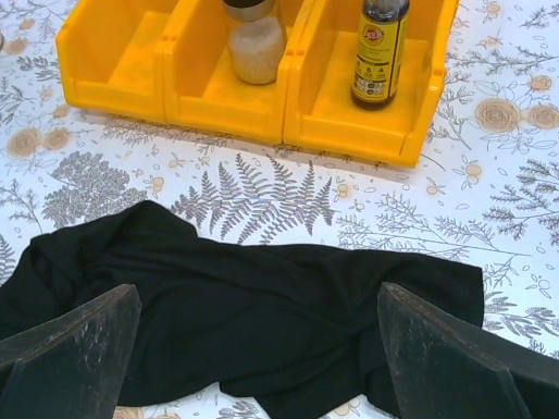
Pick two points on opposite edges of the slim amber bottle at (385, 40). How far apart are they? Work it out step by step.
True size: about 3.8 cm
Edge pixels: (358, 37), (404, 43)
Size in pixels = sqrt((404 - 358)^2 + (43 - 37)^2) = 46 px
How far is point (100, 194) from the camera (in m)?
0.434
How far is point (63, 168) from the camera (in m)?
0.454
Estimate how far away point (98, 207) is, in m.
0.428
